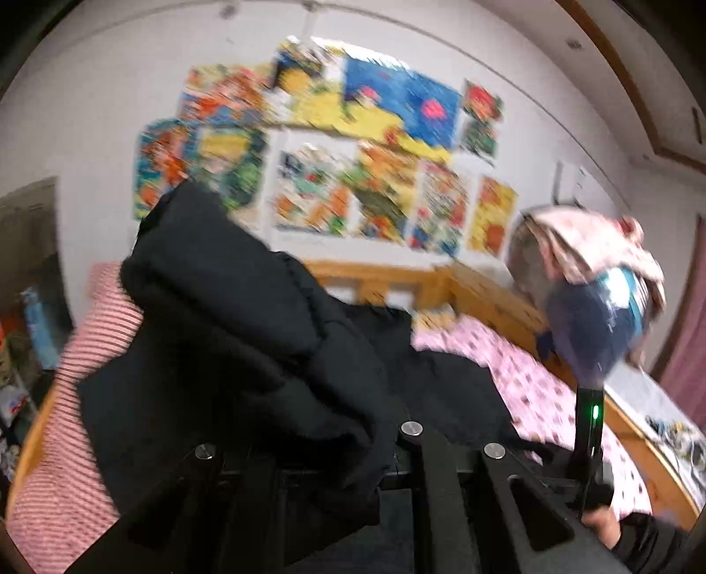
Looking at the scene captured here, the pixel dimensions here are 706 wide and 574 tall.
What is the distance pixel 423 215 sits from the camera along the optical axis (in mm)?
1024

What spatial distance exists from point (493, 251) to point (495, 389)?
1.005 m

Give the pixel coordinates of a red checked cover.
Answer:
(84, 353)

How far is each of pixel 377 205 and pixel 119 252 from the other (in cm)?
100.5

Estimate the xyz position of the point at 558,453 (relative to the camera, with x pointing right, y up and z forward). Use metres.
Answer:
(0.227, -0.158, 0.197)

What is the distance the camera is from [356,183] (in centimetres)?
90.0

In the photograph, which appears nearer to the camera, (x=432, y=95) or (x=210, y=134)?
(x=210, y=134)

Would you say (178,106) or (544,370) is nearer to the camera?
(544,370)

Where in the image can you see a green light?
(595, 411)

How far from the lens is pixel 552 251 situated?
533 mm

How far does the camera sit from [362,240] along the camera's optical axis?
1007 millimetres

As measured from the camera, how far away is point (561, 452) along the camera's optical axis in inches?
7.76

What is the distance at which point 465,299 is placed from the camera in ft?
3.233

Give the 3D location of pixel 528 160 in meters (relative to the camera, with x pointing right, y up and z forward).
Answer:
(0.916, 0.746, 1.011)

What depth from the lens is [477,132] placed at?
89.9 centimetres

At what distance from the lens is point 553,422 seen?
364 millimetres

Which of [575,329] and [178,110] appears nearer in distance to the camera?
[575,329]

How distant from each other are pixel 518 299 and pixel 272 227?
868mm

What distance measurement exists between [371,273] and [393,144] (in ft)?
1.631
